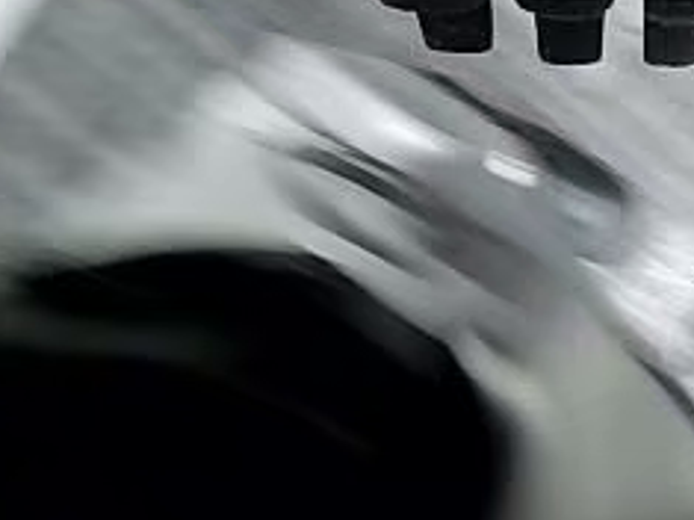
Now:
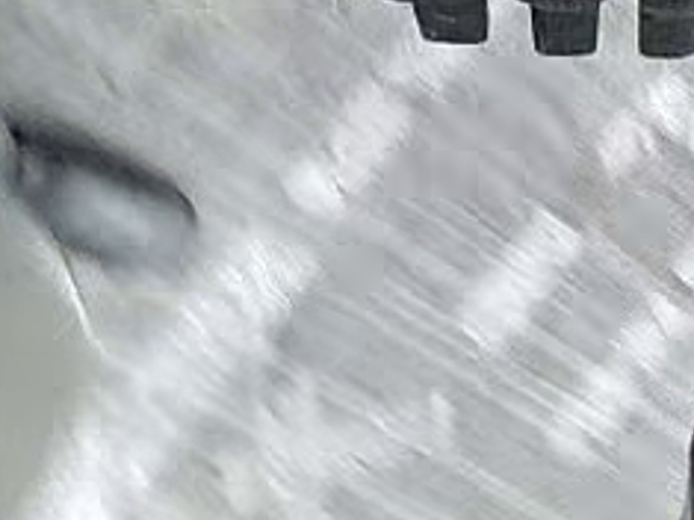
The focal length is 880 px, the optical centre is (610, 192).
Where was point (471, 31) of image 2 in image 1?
on the gripper
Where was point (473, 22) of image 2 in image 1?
on the gripper
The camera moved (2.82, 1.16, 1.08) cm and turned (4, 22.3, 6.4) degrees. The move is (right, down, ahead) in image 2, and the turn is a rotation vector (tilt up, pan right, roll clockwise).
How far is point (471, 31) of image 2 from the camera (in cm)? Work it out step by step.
In image 1: it moves with the camera, so can't triangulate
Depth ≈ 13.5 cm
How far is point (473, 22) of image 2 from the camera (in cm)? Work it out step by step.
In image 1: it moves with the camera, so can't triangulate
Depth ≈ 12.7 cm
